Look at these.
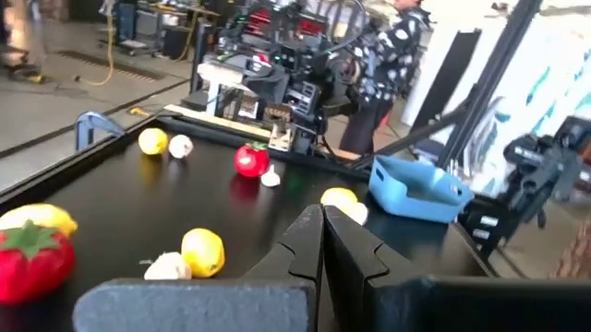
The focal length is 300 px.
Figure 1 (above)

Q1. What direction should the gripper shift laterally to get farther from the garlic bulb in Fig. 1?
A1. right

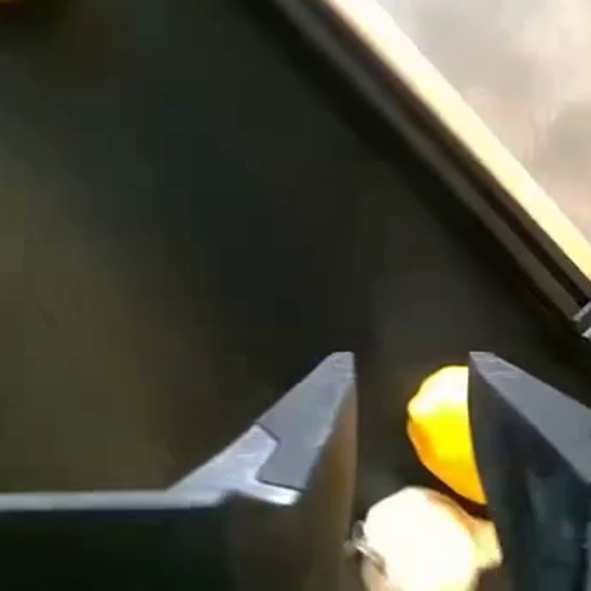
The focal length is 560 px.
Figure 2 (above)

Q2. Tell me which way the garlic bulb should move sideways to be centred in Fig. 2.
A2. left

